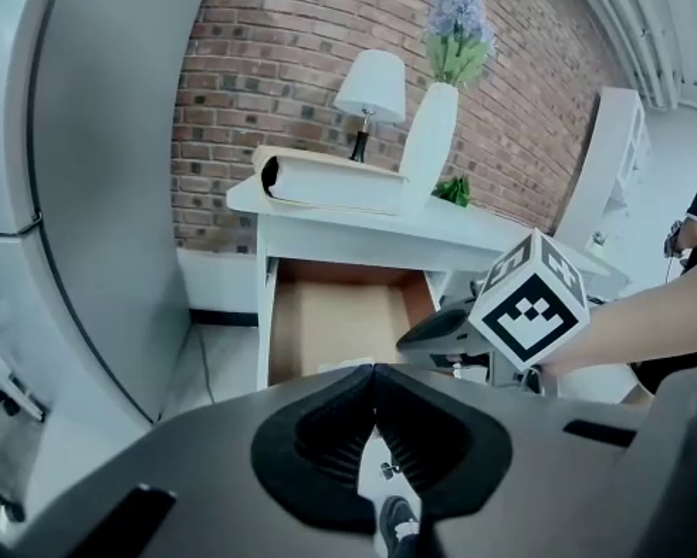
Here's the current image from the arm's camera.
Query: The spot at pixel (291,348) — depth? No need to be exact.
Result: It's 37 cm away.
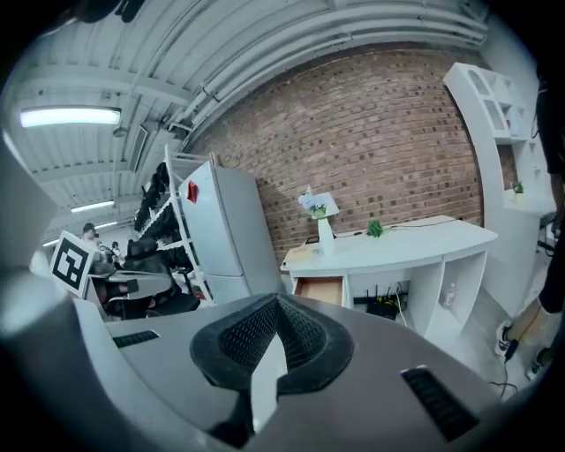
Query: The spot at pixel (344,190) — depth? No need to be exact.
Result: It's 105 cm away.
